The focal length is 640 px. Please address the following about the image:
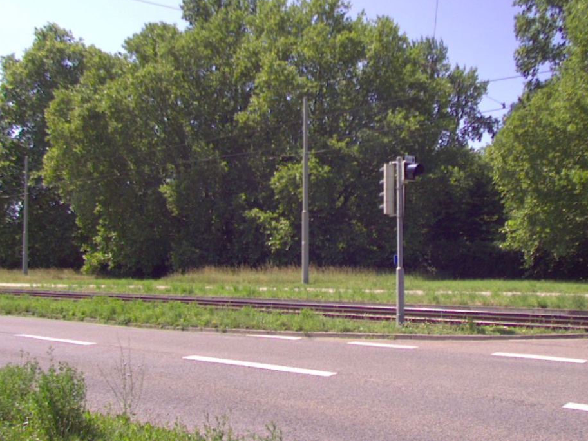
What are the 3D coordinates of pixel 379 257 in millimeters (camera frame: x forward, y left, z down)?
(47421, -6381, 2675)

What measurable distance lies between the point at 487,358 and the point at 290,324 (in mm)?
5347

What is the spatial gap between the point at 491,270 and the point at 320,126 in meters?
17.2

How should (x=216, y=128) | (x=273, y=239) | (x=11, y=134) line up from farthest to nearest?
1. (x=11, y=134)
2. (x=216, y=128)
3. (x=273, y=239)

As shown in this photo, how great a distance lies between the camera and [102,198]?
160 ft

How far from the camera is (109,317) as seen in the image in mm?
18656

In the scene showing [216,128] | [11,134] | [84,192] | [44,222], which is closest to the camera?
[84,192]

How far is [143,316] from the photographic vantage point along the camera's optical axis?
694 inches

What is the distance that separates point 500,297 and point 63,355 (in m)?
16.4

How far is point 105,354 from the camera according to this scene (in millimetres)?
11210

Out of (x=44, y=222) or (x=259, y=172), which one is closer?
(x=259, y=172)

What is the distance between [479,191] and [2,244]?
44.3 meters

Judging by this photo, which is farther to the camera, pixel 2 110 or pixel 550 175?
pixel 2 110

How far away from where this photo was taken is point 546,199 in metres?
37.2

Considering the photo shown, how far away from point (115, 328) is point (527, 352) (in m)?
11.2

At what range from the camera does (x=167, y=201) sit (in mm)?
46777

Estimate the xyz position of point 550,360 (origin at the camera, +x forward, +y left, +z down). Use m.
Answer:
(9.75, -3.97, 2.11)

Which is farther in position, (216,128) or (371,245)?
(216,128)

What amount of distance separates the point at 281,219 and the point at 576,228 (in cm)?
1973

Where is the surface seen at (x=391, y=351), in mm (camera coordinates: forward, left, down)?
(11259, -1741, 2249)

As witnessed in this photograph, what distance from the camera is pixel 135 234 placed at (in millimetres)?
48761

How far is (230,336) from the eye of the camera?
14.7 metres

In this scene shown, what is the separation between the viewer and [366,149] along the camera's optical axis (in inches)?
1857
